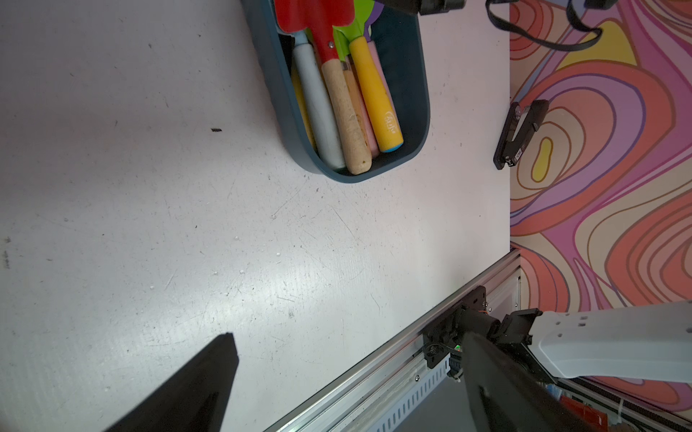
The side-to-side move that centers the gripper on the red shovel is 26 mm to the left.
Distance from the fingertips to the storage box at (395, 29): 299 mm.
In the pointing direction, the distance still to close between the jaws and the red shovel is 186 mm.
